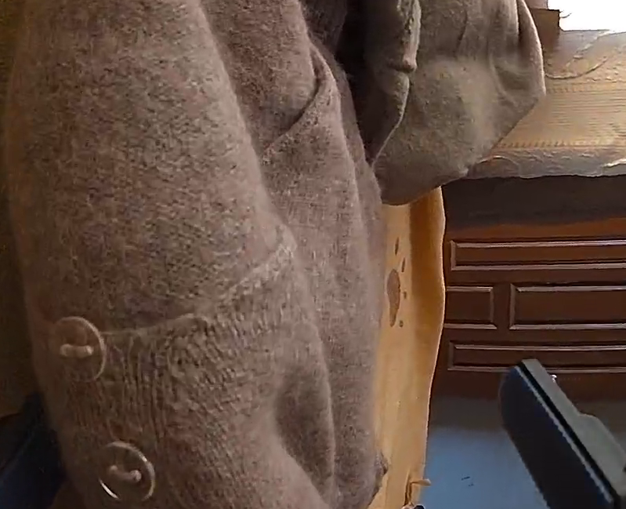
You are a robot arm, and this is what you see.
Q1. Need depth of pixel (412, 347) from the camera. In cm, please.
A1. about 41.7 cm

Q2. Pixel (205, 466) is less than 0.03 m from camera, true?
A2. no

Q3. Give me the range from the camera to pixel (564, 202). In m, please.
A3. about 0.837 m

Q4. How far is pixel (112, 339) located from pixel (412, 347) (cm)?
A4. about 37.8 cm

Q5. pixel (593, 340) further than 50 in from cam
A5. yes

